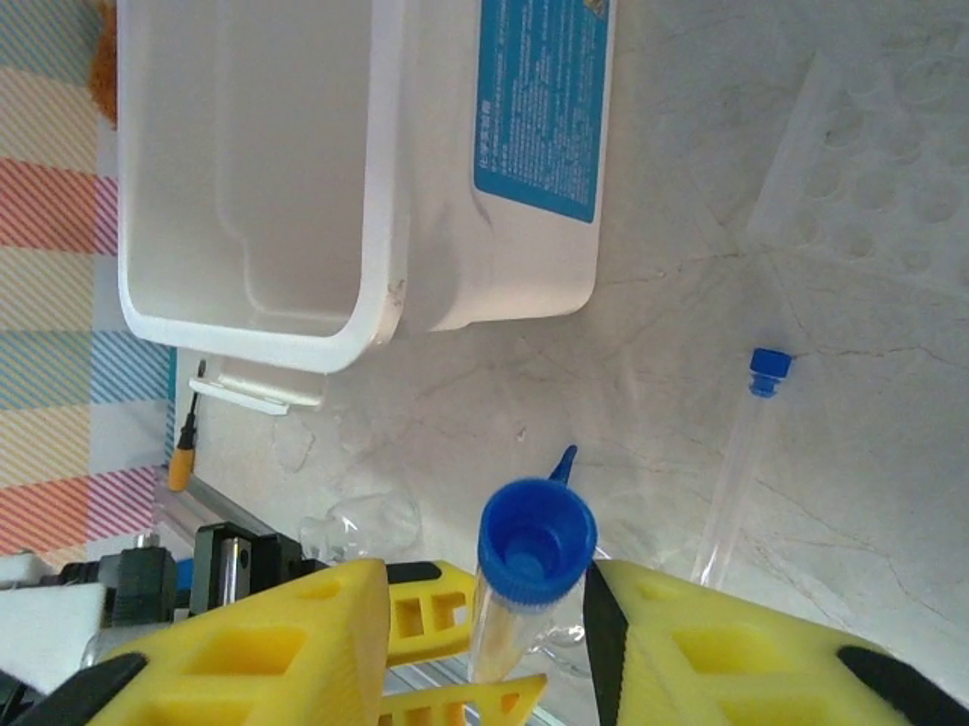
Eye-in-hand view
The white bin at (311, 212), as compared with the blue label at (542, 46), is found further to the left in the image.
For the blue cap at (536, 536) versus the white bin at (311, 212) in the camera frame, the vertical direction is down.
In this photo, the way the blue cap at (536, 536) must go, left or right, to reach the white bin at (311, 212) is left.
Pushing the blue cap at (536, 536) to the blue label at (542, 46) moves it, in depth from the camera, farther
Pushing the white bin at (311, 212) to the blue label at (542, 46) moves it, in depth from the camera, closer
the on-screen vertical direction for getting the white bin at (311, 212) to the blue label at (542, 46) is up
